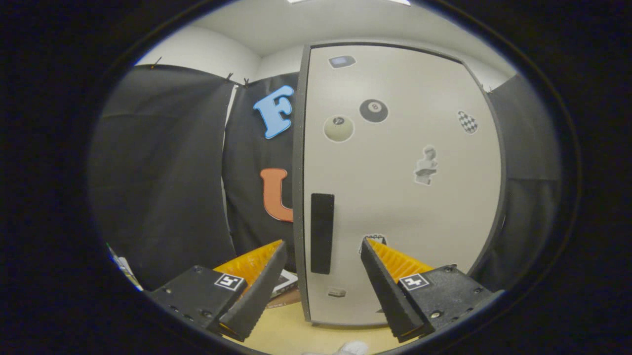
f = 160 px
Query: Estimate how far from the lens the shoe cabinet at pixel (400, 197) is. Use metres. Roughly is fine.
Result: around 0.21 m
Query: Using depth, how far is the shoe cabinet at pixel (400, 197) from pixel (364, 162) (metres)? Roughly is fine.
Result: around 0.08 m
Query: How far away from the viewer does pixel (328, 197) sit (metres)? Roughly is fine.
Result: around 0.24 m
